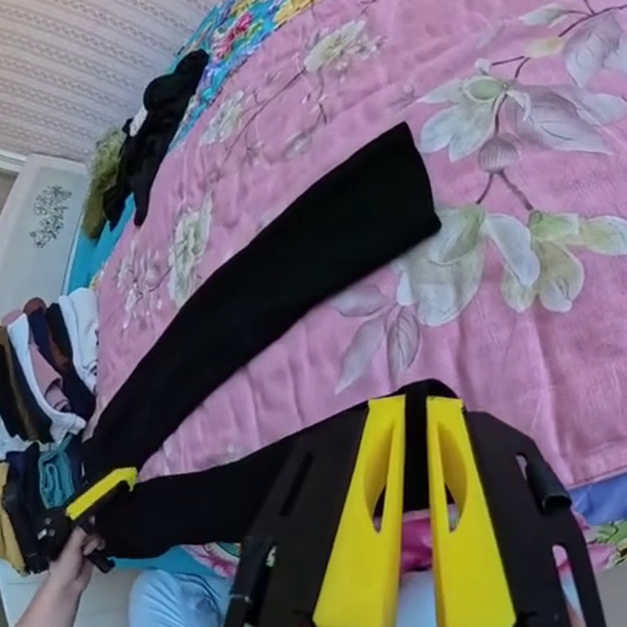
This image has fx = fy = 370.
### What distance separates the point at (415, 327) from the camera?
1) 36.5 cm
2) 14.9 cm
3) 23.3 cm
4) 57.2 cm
3

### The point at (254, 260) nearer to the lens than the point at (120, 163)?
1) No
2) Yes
2

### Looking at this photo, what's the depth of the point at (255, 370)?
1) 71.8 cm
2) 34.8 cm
2

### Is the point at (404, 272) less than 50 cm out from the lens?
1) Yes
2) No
1

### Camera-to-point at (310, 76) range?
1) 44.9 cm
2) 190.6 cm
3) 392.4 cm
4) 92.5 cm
1

